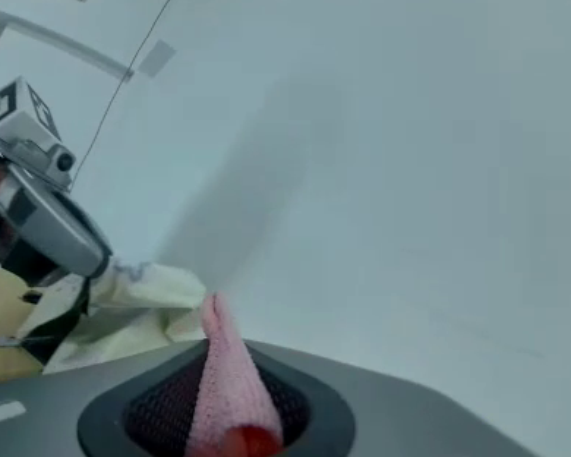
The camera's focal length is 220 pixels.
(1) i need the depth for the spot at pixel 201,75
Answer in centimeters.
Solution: Somewhere near 65.4 centimeters.
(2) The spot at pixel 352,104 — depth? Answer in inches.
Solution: About 16.3 inches from the camera.
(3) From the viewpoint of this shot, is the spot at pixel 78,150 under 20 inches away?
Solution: no
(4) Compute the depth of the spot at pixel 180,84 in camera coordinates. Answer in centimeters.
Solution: Estimated at 70.5 centimeters.
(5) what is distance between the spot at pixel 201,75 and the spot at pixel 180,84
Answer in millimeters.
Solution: About 121 millimeters, straight-line.
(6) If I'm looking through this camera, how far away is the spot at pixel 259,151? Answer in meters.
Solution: That's 0.493 meters.
